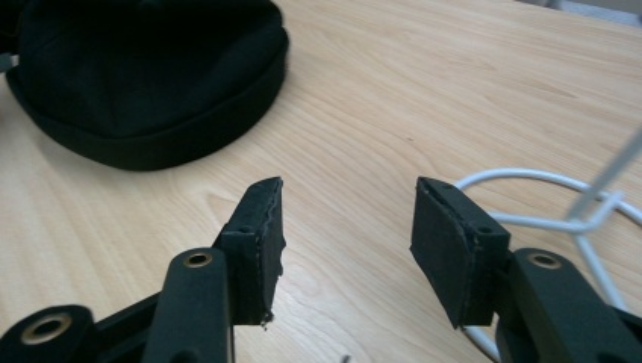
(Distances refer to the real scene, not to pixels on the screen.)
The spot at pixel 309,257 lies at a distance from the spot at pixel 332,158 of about 8.3 cm.
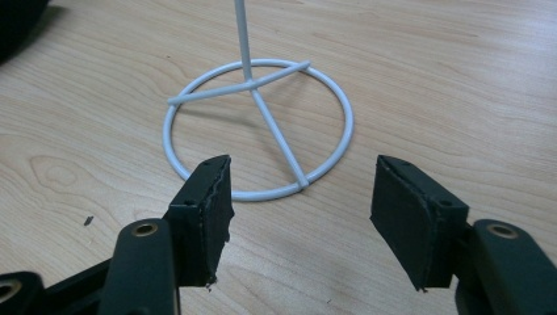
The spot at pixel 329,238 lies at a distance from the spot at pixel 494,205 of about 9.7 cm.
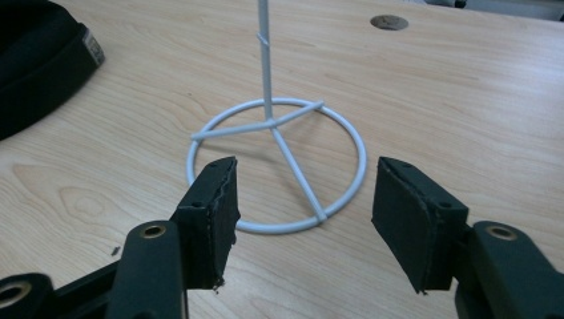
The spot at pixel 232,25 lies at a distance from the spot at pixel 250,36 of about 4.5 cm.
